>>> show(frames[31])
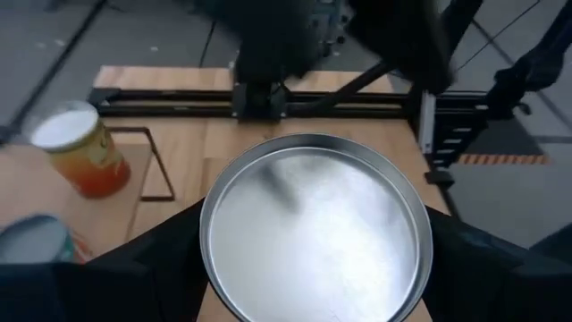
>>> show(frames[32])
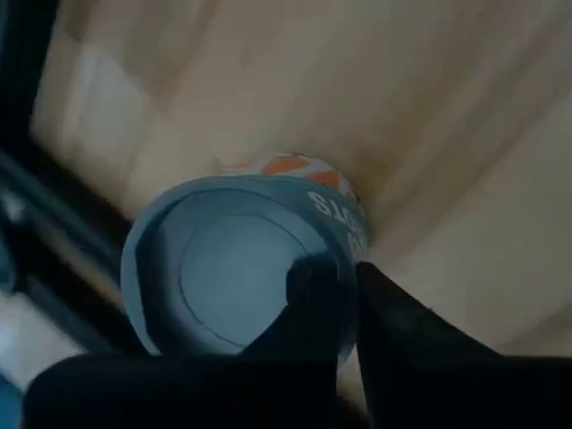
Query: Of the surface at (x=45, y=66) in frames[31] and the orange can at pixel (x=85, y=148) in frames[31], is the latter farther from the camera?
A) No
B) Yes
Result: A
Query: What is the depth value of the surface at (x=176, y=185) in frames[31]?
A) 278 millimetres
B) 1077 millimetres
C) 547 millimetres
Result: C
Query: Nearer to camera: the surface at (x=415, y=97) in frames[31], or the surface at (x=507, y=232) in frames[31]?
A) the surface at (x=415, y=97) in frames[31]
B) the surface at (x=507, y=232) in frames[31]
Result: A
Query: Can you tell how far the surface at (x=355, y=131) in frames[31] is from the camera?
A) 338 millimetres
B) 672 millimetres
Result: B
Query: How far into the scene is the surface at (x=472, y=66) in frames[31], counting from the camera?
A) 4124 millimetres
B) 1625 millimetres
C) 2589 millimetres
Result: C
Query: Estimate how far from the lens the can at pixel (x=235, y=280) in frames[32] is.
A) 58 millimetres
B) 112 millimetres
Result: B
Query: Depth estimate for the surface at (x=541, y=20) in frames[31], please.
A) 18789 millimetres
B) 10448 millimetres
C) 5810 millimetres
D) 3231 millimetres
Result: D
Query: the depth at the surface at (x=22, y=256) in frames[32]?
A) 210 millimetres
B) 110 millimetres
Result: A
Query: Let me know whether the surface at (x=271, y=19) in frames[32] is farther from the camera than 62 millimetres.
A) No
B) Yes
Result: B
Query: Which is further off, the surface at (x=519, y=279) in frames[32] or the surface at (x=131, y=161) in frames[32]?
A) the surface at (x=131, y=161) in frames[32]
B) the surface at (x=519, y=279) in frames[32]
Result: A
